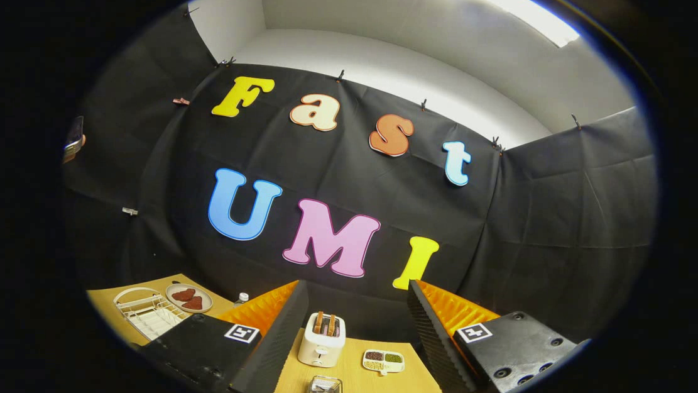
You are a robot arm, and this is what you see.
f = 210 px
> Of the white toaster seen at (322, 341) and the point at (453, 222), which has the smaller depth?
the white toaster seen at (322, 341)
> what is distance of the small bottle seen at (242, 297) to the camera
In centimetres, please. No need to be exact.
approximately 48 cm
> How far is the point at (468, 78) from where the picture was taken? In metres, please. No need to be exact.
approximately 1.41 m
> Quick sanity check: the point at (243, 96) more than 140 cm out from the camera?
no
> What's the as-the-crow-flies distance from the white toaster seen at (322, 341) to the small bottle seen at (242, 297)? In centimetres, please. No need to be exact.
approximately 27 cm
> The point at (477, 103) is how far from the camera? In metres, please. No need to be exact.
approximately 1.34 m
